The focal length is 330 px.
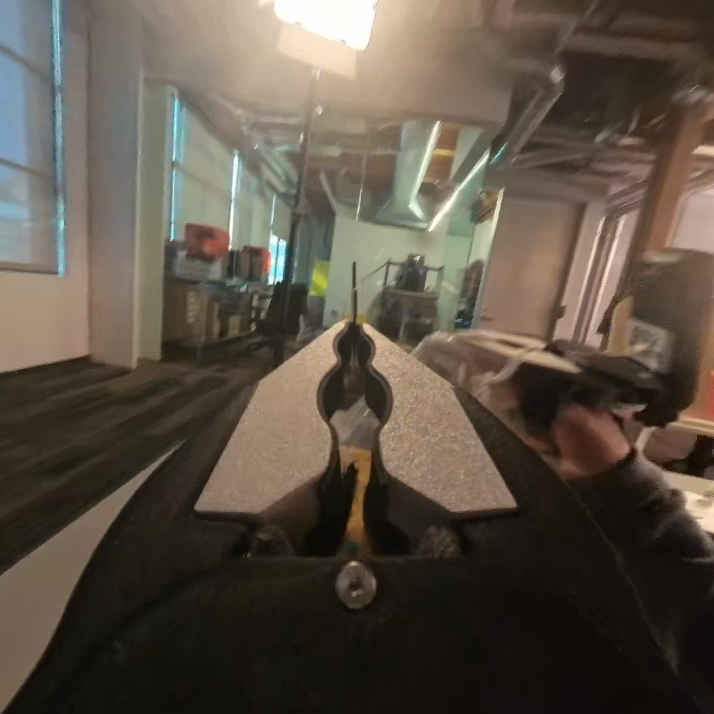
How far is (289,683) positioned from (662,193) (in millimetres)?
3697

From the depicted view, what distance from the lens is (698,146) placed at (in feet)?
8.88

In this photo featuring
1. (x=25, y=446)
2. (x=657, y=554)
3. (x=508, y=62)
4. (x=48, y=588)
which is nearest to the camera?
(x=657, y=554)

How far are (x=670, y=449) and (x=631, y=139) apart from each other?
2710mm

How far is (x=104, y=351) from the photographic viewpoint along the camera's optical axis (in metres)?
2.99

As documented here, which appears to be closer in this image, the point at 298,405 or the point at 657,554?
the point at 298,405

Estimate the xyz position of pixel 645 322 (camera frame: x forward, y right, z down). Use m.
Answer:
(0.232, 0.203, -0.023)

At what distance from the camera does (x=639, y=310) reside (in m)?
0.23

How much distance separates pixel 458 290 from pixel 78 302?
420.3 cm

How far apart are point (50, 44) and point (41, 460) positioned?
9.600 ft

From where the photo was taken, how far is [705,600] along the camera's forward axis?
0.21 meters

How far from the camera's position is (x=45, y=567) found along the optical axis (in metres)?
0.30

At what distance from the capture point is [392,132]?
3977mm

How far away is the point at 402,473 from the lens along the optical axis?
0.07 metres

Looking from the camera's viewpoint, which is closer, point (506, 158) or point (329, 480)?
point (329, 480)

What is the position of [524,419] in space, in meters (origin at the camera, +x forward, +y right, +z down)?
(0.231, 0.117, 0.044)

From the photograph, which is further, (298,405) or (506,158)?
(506,158)

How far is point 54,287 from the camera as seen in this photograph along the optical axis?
2.61 m

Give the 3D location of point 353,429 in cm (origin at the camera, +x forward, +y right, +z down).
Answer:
(34.2, -0.3, 7.5)

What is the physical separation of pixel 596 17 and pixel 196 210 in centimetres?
433.9

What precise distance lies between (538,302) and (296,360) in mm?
4668

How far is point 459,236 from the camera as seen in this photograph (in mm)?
4590

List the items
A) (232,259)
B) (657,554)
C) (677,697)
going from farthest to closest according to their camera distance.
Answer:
(232,259) > (657,554) > (677,697)
